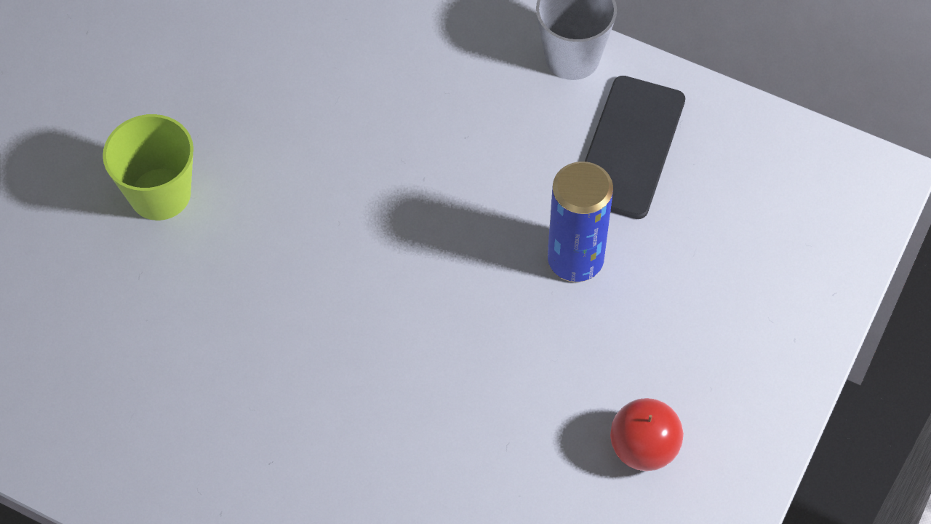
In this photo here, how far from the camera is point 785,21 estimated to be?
2076 millimetres

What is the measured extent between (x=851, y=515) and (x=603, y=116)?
1.017m

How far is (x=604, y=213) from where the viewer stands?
1.609 metres

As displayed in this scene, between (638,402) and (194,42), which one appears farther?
(194,42)

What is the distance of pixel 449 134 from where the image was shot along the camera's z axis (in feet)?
5.867

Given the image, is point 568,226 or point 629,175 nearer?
point 568,226

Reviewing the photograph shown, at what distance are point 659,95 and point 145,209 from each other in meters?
0.509

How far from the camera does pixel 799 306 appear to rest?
169.6cm

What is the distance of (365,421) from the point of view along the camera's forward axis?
1642mm

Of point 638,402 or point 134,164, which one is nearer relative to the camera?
point 638,402

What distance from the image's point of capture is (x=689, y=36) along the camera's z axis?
218.3cm

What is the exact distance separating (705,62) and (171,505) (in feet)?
3.061

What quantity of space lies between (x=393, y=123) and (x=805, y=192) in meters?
0.403

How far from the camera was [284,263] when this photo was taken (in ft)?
5.642

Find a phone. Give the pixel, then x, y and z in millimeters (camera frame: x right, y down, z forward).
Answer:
(635,140), at (164, -117, 1774)

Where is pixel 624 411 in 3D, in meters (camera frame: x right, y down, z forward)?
(0.138, 0.129, 1.592)

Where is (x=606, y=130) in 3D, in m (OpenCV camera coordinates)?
(0.137, -0.127, 1.780)

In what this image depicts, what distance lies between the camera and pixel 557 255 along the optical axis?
167.7cm
